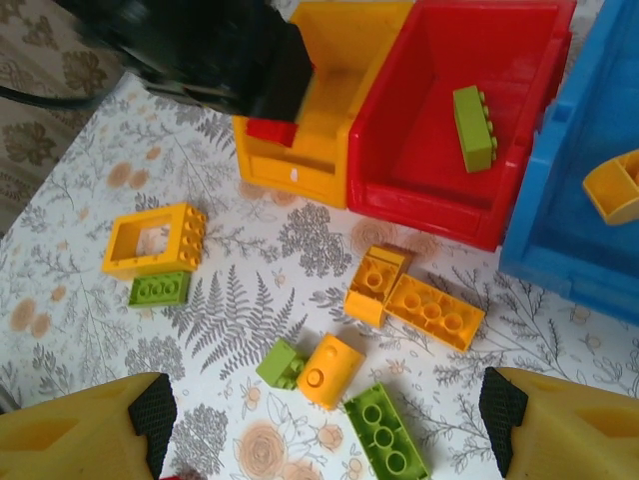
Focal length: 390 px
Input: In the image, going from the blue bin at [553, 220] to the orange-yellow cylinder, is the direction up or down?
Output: Down.
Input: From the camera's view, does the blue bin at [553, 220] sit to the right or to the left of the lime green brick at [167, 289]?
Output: Right.
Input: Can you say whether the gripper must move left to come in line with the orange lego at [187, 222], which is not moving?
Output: Yes.
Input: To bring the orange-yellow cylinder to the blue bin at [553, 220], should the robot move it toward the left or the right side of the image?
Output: Right.
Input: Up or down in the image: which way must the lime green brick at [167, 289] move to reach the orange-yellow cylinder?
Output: Down.
